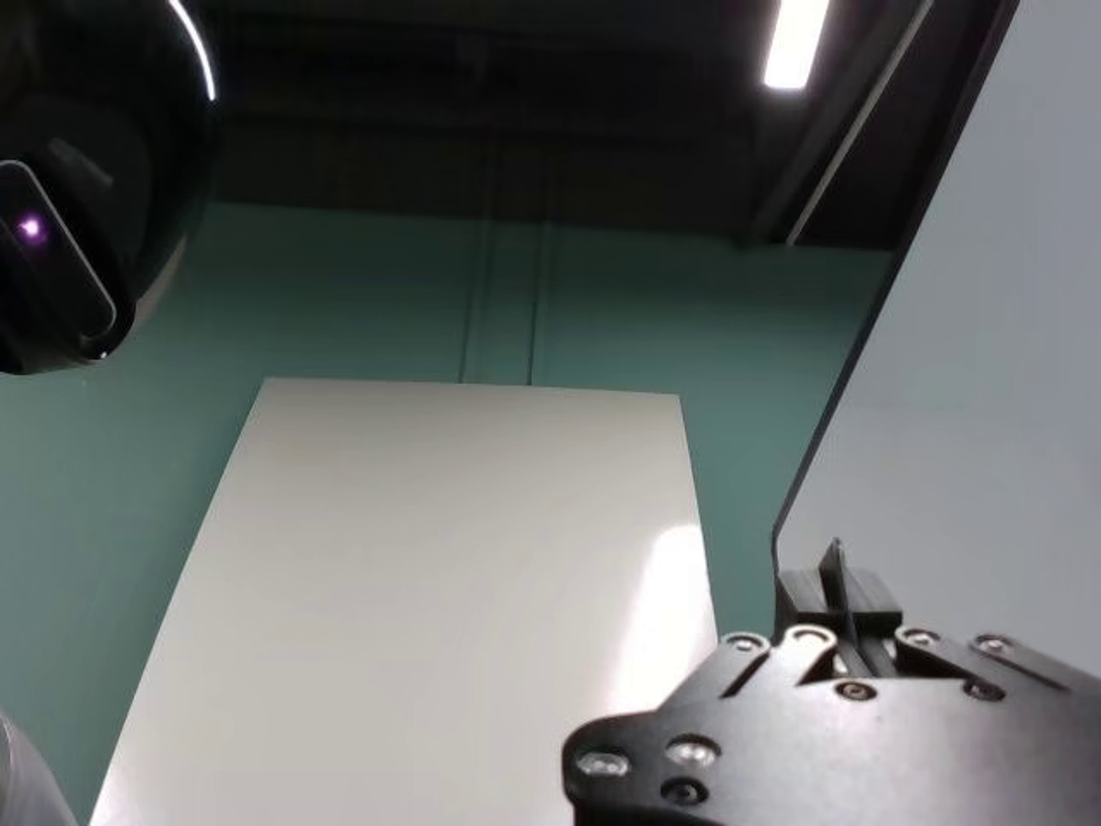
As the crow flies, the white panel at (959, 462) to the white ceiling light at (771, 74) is 1.400 m.
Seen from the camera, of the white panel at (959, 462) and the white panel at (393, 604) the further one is the white panel at (393, 604).
